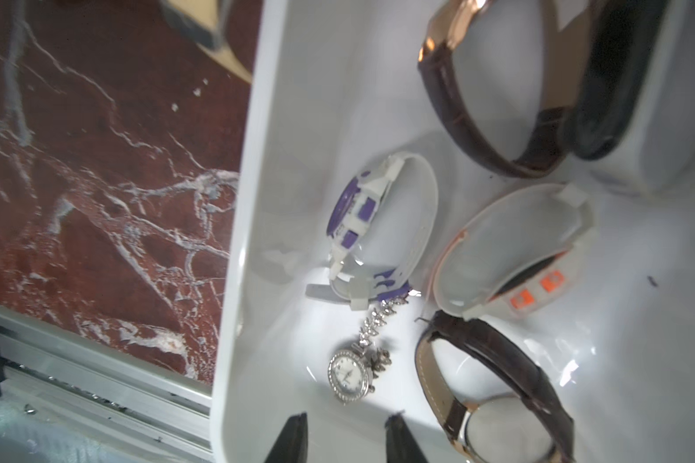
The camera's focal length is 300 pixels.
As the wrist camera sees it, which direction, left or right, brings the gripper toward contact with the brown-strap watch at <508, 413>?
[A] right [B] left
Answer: [A]
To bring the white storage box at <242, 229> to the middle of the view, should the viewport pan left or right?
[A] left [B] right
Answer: [A]
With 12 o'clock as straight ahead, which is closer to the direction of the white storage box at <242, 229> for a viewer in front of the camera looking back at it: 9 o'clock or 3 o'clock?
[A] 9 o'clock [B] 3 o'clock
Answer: [B]
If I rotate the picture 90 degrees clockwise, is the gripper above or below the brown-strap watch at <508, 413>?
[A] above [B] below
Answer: [A]
